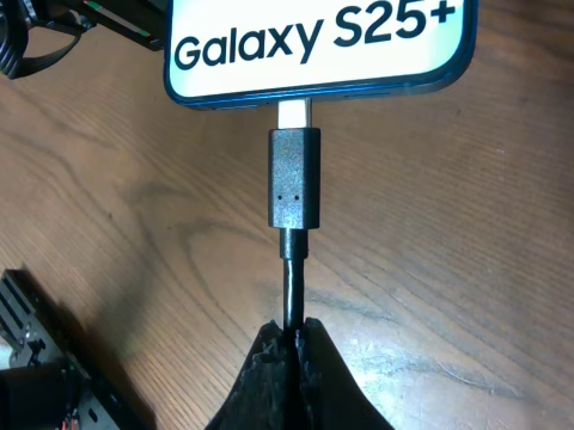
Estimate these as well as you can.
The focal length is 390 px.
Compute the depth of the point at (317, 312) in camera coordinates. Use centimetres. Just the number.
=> 28
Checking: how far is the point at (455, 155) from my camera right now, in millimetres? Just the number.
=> 257
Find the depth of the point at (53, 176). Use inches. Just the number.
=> 20
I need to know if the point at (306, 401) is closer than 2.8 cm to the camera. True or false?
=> False
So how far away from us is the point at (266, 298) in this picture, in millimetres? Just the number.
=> 308
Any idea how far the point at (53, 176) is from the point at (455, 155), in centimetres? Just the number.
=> 48
